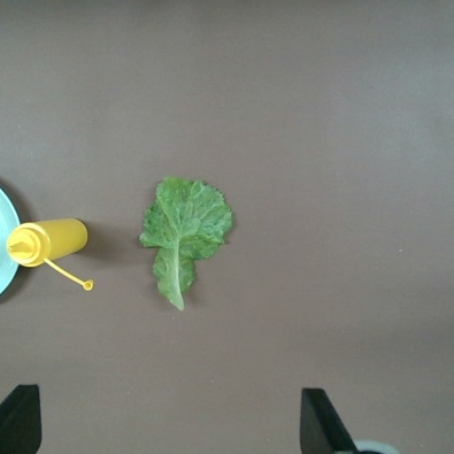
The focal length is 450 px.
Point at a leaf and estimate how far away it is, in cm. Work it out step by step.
Location: (186, 223)
Edge pixels: (154, 273), (209, 185)
Size in pixels = √((209 - 154)² + (273 - 185)²) = 104 px
Real size ≈ 13.8 cm
Depth = focal length · real size / size in pixels = 450 · 13.8 / 104 = 59.7 cm
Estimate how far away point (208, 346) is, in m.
0.618
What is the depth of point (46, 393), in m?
0.639
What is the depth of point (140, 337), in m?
0.623
